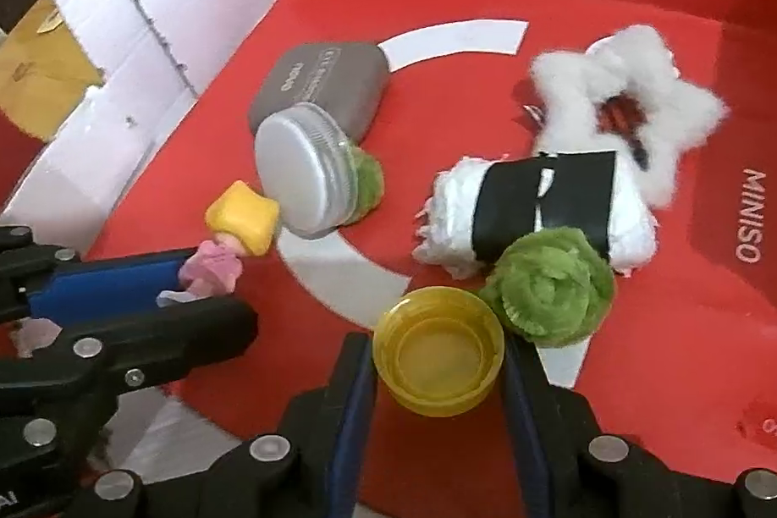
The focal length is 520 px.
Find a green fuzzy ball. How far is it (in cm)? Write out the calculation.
Location: (548, 289)
Endpoints: (507, 327), (595, 250)
Size in the image = sqrt((595 - 507)^2 + (327 - 250)^2) = 117 px
Actual size: about 2.6 cm
Distance = focal length * actual size / size in the image = 520 * 2.6 / 117 = 11.6 cm
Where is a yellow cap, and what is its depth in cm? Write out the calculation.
Location: (440, 342)
Endpoints: (393, 395), (488, 306)
Size in the image = sqrt((488 - 393)^2 + (395 - 306)^2) = 130 px
Actual size: about 3.0 cm
Distance = focal length * actual size / size in the image = 520 * 3.0 / 130 = 12.0 cm
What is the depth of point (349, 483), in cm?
7.9
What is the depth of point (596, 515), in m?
0.07
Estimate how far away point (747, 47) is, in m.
0.17
